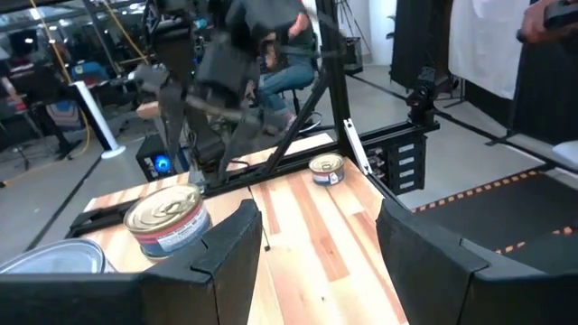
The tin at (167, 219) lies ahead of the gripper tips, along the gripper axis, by 0.170 meters.
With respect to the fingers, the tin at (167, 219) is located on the left.
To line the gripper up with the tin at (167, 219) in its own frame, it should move 0.141 meters to the left and 0.102 meters down.
